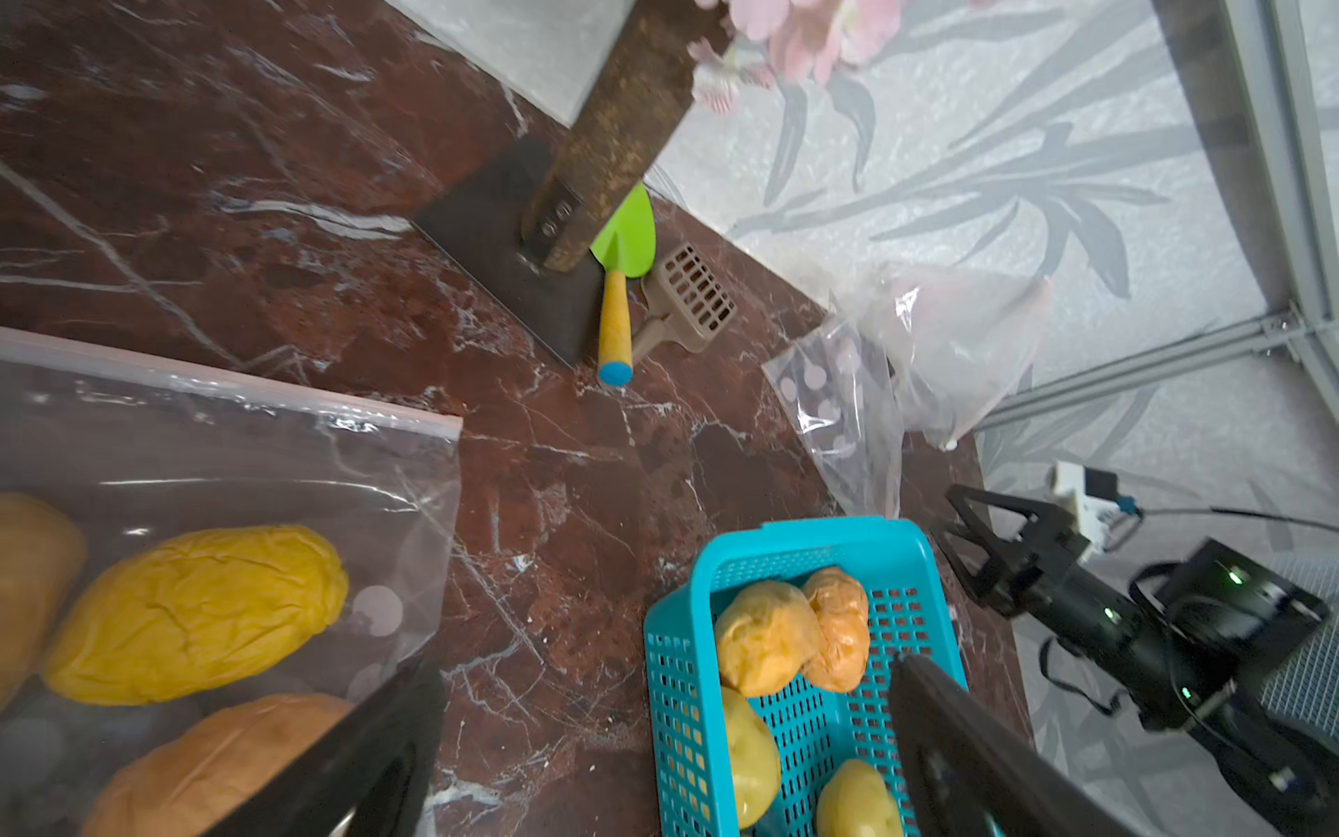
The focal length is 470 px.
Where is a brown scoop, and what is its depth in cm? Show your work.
Pixel: (690, 303)
Endpoints: (643, 279), (699, 352)
Apparent size = sqrt((699 - 643)^2 + (352 - 279)^2) = 92 px
Actual size: about 8.0 cm
Depth = focal length * actual size / apparent size = 470 * 8.0 / 92 = 40.9 cm
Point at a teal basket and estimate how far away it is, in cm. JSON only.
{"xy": [825, 727], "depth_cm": 40.3}
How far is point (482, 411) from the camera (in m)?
0.31
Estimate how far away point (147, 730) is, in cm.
19.2
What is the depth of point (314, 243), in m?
0.28
